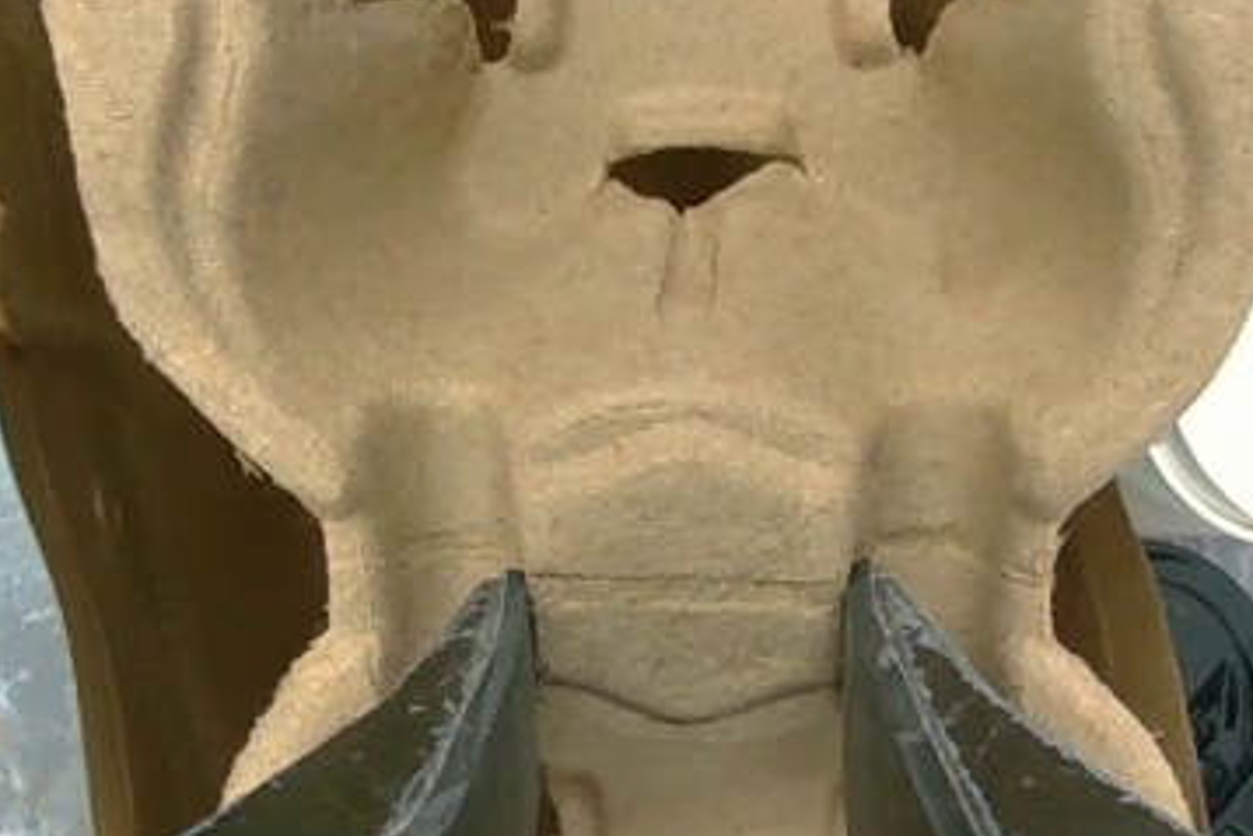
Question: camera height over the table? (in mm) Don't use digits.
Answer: four hundred thirty-one millimetres

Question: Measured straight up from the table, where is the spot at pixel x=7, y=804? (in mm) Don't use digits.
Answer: zero millimetres

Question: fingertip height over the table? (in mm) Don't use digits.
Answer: two hundred eighty-eight millimetres

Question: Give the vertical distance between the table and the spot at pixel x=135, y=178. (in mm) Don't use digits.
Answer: two hundred ninety-nine millimetres

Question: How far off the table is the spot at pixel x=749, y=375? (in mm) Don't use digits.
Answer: three hundred millimetres

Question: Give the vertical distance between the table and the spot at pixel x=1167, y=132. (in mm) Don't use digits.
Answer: three hundred twenty-eight millimetres

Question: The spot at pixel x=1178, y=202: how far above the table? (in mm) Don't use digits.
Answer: three hundred twenty-six millimetres

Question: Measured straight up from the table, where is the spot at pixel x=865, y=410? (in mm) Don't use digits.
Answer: three hundred four millimetres

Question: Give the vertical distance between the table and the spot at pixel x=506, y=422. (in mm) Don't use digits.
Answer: two hundred ninety-one millimetres

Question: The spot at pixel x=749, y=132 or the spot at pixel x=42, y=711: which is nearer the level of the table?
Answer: the spot at pixel x=42, y=711

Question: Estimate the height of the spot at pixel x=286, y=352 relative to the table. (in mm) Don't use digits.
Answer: two hundred ninety millimetres

